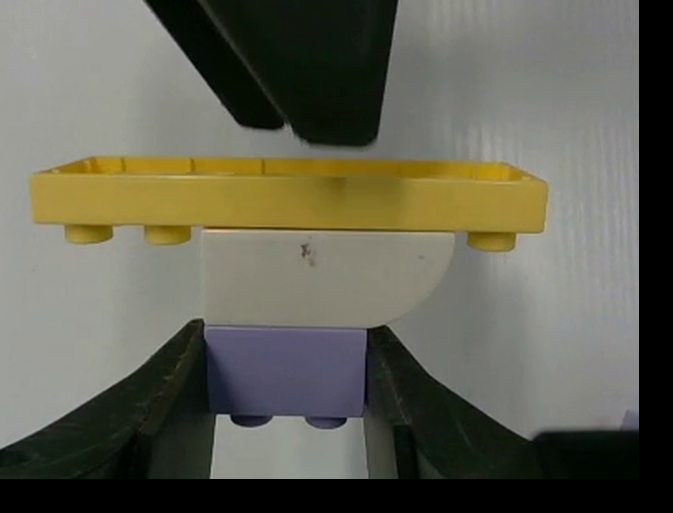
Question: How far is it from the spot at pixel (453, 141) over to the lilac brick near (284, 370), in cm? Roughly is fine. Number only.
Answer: 19

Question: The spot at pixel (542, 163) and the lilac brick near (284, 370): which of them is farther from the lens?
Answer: spot at pixel (542, 163)

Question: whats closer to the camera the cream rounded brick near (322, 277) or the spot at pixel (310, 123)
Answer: spot at pixel (310, 123)

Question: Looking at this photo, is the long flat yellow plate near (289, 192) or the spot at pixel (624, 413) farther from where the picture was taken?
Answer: spot at pixel (624, 413)

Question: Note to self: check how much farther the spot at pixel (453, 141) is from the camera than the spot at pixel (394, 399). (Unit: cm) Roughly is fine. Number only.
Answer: 20

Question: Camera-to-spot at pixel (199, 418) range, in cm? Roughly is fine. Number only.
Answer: 12

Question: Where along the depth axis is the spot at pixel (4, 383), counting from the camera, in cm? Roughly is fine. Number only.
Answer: 35

